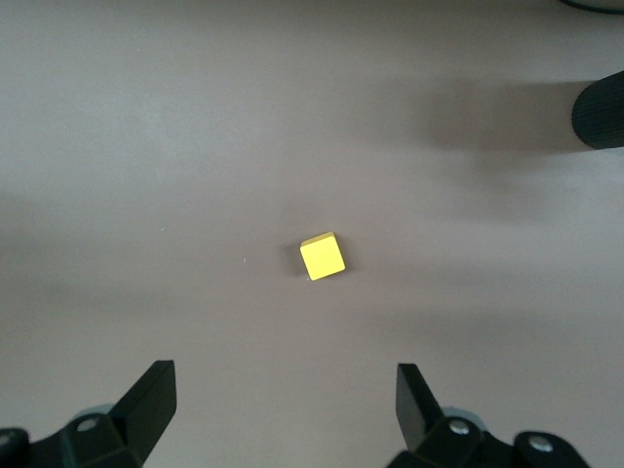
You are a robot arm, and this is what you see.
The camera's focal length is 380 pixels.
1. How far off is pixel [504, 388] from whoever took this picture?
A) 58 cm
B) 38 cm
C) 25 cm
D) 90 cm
A) 58 cm
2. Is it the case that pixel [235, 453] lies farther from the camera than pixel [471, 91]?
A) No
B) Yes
B) Yes
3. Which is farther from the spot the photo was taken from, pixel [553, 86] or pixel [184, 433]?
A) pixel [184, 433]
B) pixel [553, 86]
A) pixel [184, 433]
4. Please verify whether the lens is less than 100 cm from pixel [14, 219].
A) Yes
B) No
A) Yes
